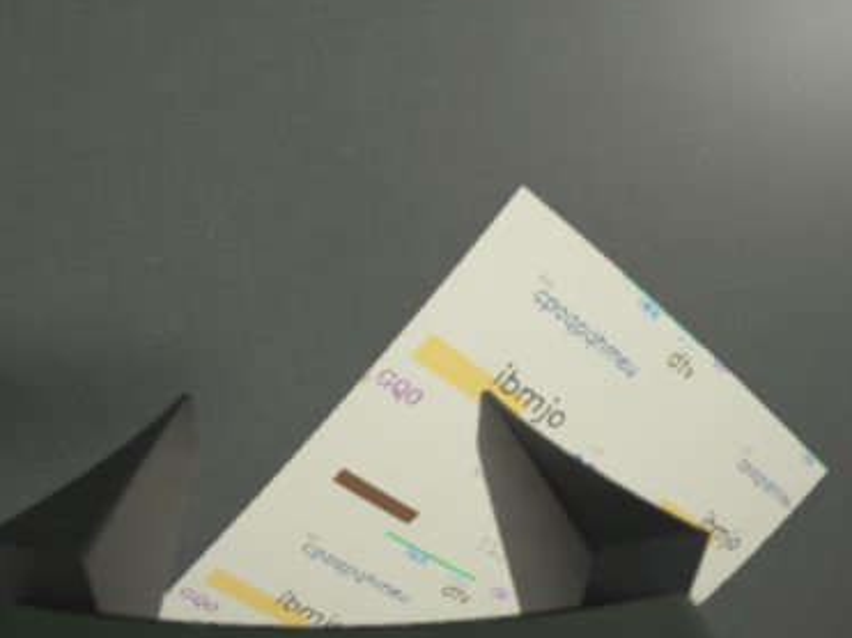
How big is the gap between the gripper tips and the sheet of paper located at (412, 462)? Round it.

9cm

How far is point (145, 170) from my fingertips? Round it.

10cm

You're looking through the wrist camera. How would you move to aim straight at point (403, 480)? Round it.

right: 2cm / down: 6cm

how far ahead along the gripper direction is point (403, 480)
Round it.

7cm

